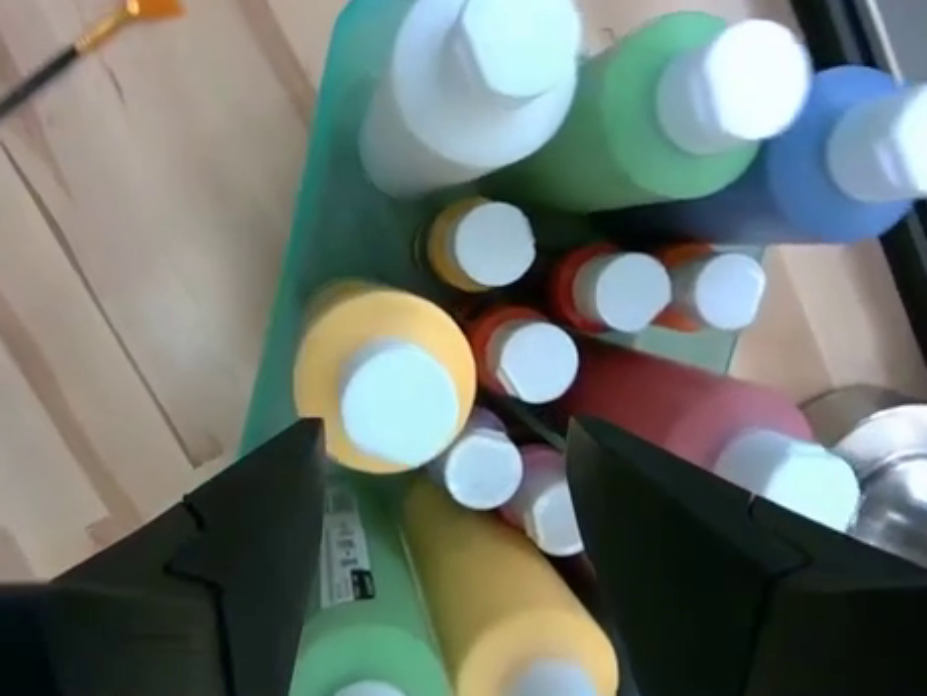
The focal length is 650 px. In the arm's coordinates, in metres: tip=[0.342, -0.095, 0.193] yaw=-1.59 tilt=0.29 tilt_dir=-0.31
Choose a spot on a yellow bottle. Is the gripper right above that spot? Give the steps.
Yellow bottle: pixel (379, 380)
Where the gripper would land: (433, 403)
Offset right in the image ≈ -0.012 m
Offset up in the image ≈ 0.006 m
Image right, in the arm's axes = (cos(yaw), sin(yaw)) = (cos(-1.59), sin(-1.59)) = (-0.019, -1.000)
Image up, in the arm's axes = (-sin(yaw), cos(yaw)) = (1.000, -0.019)
Move = offset right × image right + offset up × image up = -0.012 × (-0.019, -1.000) + 0.006 × (1.000, -0.019) = (0.006, 0.012) m
Target = tip + move = (0.342, -0.095) + (0.006, 0.012) = (0.348, -0.083) m
Distance to move = √(0.006² + 0.012²) = 0.013 m
Lined up (within 0.02 m)? 0.013 < 0.02, so yes
